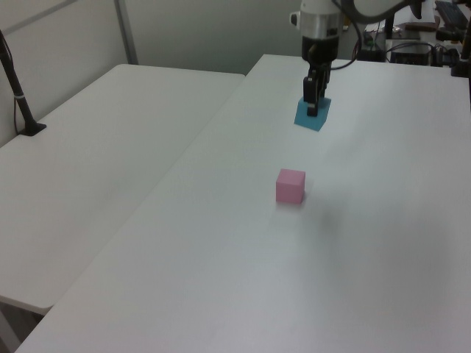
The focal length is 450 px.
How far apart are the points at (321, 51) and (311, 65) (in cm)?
3.8
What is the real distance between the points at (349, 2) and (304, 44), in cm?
17.1
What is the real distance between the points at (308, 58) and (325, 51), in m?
0.038
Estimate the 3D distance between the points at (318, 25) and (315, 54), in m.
0.061
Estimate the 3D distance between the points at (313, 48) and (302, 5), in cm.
8.6
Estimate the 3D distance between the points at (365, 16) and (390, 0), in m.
0.046
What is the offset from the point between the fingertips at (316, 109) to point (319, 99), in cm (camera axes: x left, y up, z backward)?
-1.1, 2.4, -1.3
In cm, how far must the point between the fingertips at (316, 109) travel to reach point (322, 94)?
3.8
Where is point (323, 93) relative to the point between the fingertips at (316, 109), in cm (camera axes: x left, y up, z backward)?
-1.7, 3.7, 0.0
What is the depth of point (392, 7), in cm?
76.2
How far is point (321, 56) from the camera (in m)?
0.923
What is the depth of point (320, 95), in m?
1.043
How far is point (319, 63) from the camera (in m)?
0.932
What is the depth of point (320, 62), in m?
0.931
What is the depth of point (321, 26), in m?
0.880
